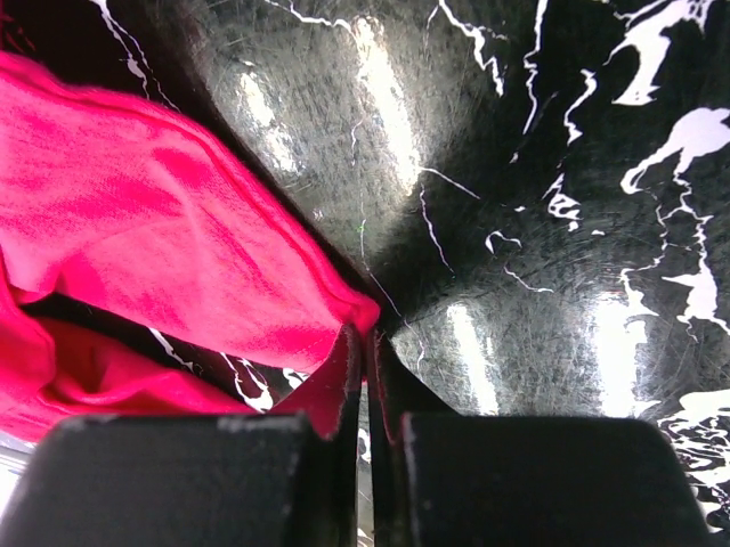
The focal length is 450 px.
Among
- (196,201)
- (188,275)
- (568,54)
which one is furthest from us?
(188,275)

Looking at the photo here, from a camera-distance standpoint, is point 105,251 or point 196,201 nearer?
point 196,201

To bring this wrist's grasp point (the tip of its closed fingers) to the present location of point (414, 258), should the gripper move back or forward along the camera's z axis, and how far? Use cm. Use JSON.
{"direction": "back", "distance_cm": 2.6}

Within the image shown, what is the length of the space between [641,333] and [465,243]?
0.165ft

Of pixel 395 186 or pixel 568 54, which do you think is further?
pixel 395 186

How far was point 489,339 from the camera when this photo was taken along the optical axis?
0.133 m

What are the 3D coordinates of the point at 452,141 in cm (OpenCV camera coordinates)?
(1.8, -3.0, 9.7)

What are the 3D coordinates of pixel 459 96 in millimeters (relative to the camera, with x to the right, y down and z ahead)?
(18, -37, 91)

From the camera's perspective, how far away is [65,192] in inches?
5.28

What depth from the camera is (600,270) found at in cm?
10.5

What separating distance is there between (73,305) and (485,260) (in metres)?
0.196

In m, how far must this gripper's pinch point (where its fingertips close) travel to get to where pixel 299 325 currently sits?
0.022

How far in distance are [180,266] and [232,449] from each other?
0.132m

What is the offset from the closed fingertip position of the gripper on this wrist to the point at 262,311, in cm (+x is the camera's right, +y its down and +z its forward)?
(-3.4, -0.8, 0.1)

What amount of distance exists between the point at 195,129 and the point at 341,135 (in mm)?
39

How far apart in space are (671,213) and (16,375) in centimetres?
23.2

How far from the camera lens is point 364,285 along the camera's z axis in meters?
0.137

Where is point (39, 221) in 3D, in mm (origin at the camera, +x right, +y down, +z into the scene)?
(-107, -18, 143)

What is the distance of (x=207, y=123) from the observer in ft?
0.385

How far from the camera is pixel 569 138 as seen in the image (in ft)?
0.290

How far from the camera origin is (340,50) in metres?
0.093

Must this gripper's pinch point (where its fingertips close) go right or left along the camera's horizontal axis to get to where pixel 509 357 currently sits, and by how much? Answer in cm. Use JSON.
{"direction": "right", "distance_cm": 4.4}

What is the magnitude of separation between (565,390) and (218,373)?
152 mm

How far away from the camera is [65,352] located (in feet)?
0.668

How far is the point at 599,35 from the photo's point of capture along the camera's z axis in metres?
0.076

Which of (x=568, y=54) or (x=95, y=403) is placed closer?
(x=568, y=54)

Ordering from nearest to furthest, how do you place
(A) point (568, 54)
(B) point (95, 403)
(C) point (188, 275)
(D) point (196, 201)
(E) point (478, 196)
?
(A) point (568, 54)
(E) point (478, 196)
(D) point (196, 201)
(C) point (188, 275)
(B) point (95, 403)
